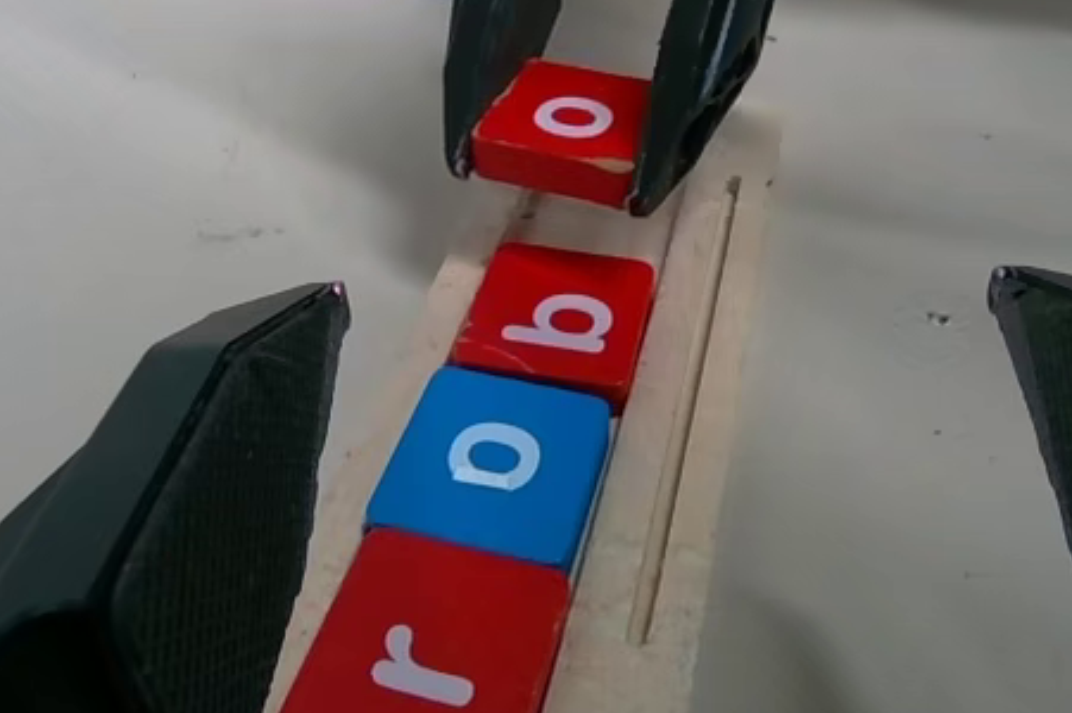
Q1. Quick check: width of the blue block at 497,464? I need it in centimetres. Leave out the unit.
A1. 2.8

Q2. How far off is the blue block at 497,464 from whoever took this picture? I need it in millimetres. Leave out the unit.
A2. 127

